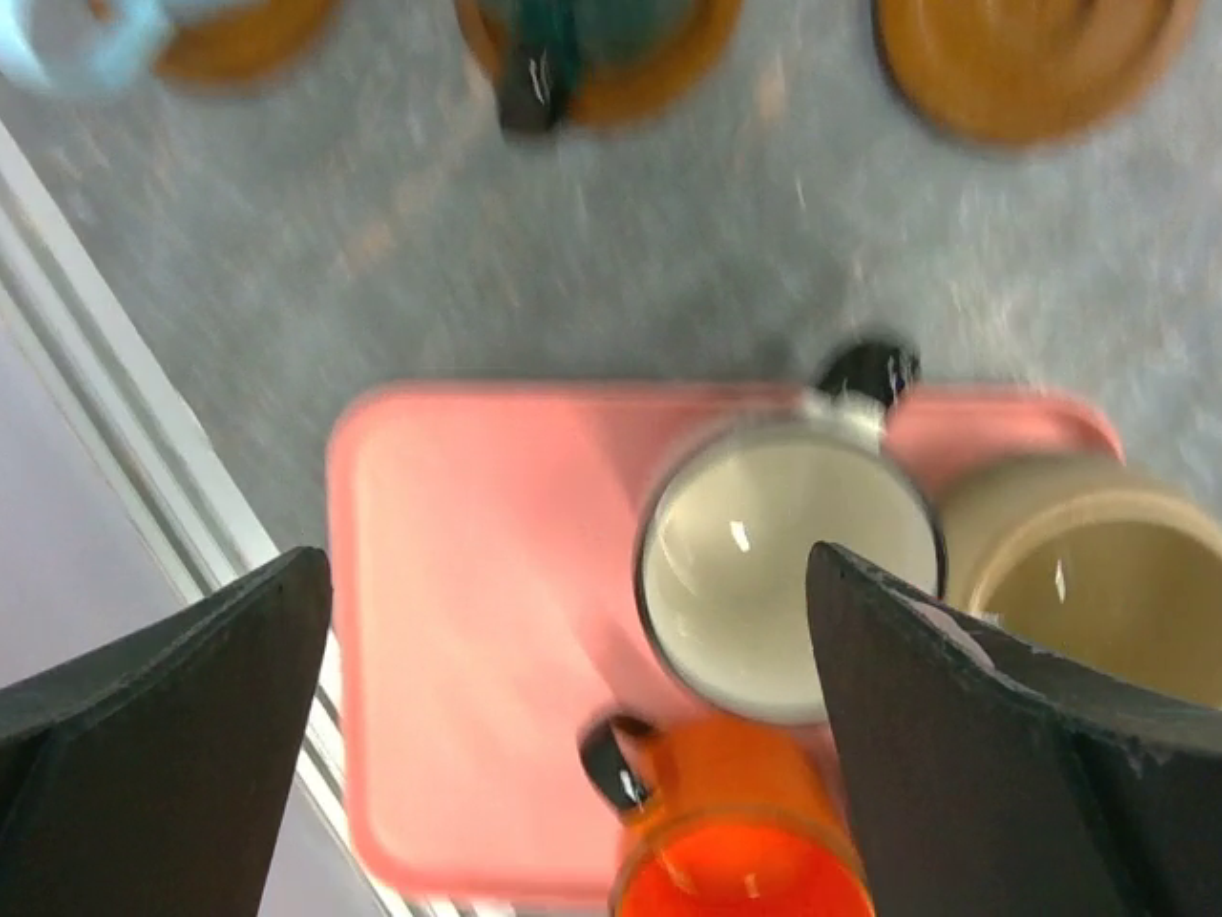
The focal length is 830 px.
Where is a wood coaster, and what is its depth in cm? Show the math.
Pixel: (1018, 71)
Edges: (892, 72), (1161, 72)
Span in pixels = 1161 − 892 = 269 px
Physical span ≈ 9.4 cm
Depth = focal length × physical span ÷ span in pixels = 830 × 9.4 ÷ 269 = 29.0 cm
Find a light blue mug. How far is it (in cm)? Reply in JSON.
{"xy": [130, 39], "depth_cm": 27.8}
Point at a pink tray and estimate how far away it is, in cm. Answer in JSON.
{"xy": [491, 476], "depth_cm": 33.7}
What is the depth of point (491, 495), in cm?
33.8
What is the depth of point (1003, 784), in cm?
8.1
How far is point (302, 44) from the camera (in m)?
0.320
